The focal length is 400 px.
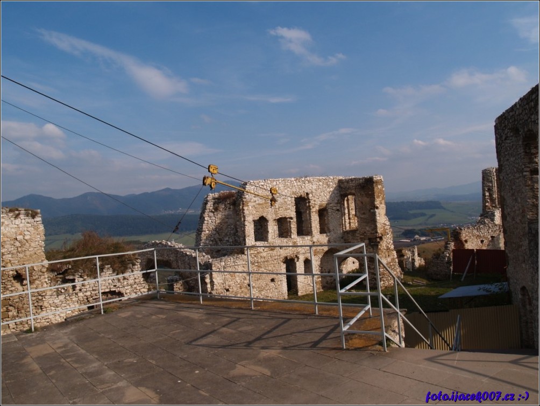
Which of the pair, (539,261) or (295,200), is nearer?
(539,261)

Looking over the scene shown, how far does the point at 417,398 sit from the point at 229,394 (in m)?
1.88

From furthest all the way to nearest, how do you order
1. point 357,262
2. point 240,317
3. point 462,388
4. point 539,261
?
point 357,262 > point 539,261 > point 240,317 > point 462,388

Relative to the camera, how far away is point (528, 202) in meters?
9.62

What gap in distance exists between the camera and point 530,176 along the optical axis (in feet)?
31.3

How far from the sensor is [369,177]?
77.0ft

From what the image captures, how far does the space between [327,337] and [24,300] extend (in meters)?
11.4

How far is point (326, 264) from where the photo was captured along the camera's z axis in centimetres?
2505

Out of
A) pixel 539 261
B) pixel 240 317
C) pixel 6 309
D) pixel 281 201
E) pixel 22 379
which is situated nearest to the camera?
pixel 22 379

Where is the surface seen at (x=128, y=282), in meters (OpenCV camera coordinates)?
(-5.75, 3.23, 16.20)

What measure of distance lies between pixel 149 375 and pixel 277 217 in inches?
699

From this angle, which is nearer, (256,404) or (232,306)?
(256,404)

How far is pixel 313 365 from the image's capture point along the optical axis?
479 cm

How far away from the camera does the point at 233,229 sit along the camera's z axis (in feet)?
72.6

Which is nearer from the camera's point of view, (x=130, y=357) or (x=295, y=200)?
(x=130, y=357)

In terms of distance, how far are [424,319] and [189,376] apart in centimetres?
691

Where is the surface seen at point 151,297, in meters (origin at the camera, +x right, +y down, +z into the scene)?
(-2.90, 2.31, 9.73)

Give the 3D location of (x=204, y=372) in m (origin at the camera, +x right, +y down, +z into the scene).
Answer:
(-0.80, 2.06, 4.85)

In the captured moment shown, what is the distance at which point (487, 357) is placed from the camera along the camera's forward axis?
4.61 m

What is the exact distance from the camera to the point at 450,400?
373 cm

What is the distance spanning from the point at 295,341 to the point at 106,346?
2950mm

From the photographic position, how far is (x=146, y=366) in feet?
17.1

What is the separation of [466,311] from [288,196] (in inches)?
550
